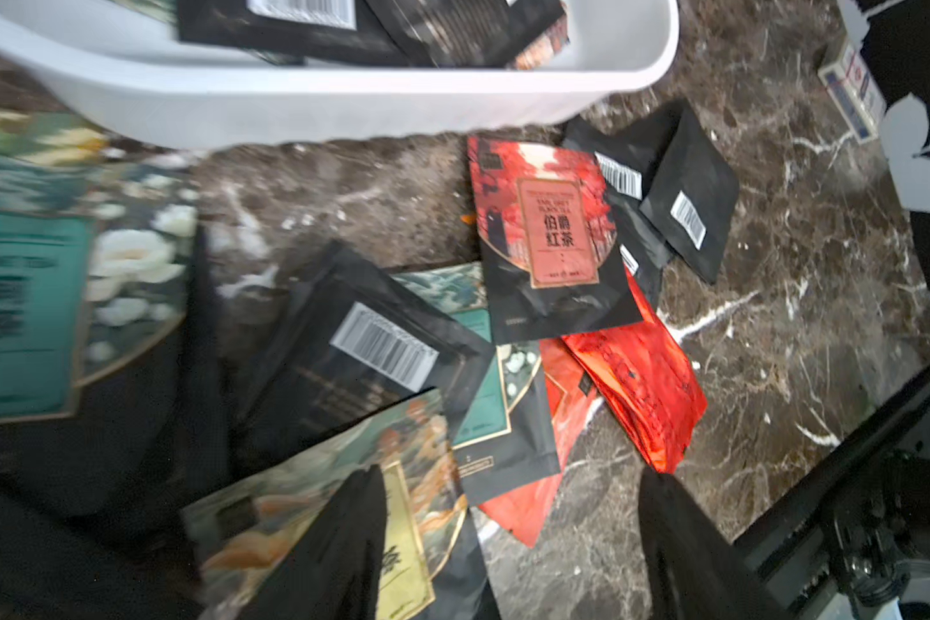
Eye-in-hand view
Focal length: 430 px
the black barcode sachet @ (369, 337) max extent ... 3.6 cm
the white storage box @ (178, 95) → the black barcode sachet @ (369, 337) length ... 8.7 cm
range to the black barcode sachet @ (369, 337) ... 15.3 cm
